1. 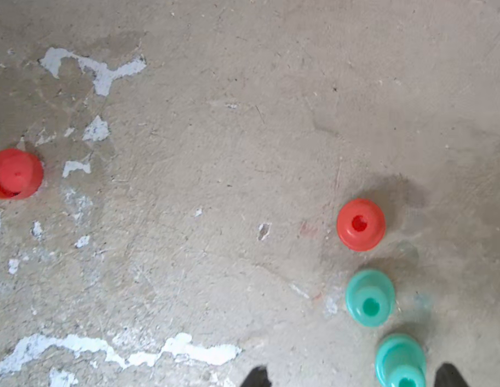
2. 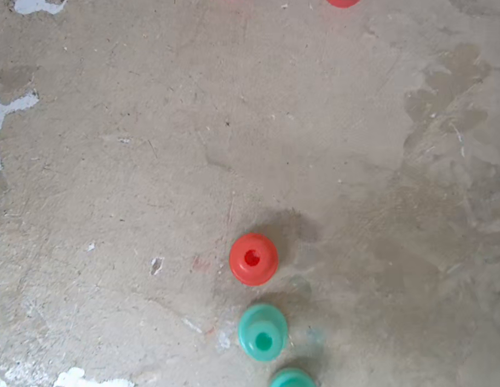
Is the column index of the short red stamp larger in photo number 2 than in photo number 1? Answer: no
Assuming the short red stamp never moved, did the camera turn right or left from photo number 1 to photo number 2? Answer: right
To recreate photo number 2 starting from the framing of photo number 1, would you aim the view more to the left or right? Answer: right
